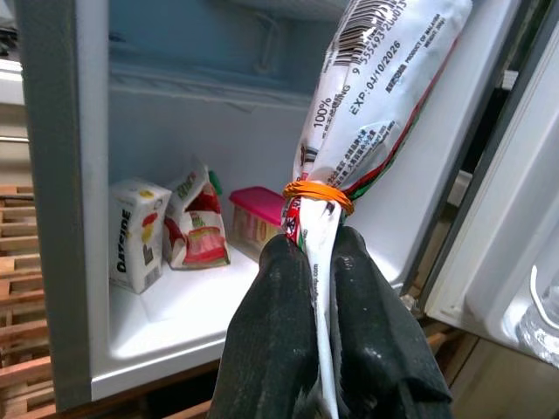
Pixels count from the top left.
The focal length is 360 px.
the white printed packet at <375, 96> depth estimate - 90 mm.
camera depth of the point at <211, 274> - 387 mm.
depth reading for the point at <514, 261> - 328 mm.
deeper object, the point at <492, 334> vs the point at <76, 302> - The point at <492, 334>.
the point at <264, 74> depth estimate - 584 mm.
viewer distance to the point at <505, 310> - 329 mm.
